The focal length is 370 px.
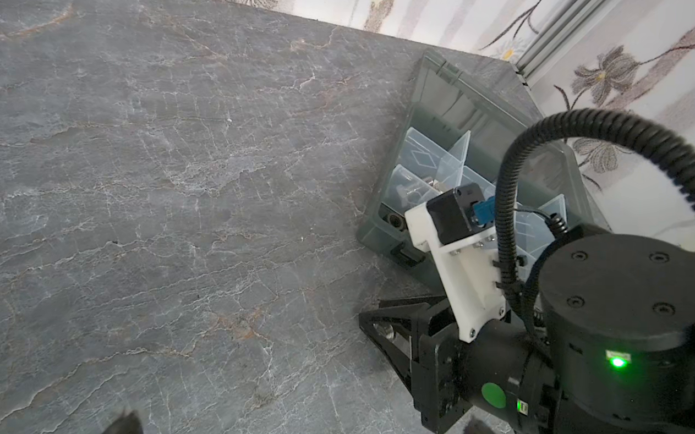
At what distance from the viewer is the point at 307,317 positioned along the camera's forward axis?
0.324 metres

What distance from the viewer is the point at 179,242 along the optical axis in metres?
0.300

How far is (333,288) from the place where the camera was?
350 millimetres

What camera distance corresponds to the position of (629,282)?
6.64 inches

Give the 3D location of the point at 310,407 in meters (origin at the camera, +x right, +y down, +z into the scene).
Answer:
(-0.031, 0.142, 0.289)

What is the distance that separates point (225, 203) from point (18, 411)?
20.5 cm

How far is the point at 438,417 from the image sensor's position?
9.85 inches

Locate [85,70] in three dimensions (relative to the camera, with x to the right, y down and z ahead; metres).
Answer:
(-0.258, -0.134, 0.333)

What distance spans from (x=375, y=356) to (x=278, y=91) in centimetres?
30.1

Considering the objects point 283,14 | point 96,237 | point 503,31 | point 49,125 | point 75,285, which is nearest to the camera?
point 75,285

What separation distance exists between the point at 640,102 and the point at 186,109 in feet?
2.401

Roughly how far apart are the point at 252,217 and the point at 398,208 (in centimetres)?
16.5

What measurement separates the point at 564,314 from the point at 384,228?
0.195 metres

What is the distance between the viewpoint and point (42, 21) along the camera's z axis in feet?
1.103

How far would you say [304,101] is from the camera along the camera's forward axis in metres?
0.455

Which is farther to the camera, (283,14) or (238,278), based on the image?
(283,14)

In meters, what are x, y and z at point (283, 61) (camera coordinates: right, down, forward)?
(-0.084, -0.188, 0.473)

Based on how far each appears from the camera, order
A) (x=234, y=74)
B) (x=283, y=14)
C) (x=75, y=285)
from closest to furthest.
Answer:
(x=75, y=285) < (x=234, y=74) < (x=283, y=14)

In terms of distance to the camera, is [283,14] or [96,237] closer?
[96,237]

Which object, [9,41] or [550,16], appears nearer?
[9,41]

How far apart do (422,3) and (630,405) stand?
2.023 feet

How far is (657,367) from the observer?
0.514ft

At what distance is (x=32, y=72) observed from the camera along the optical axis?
0.306 metres
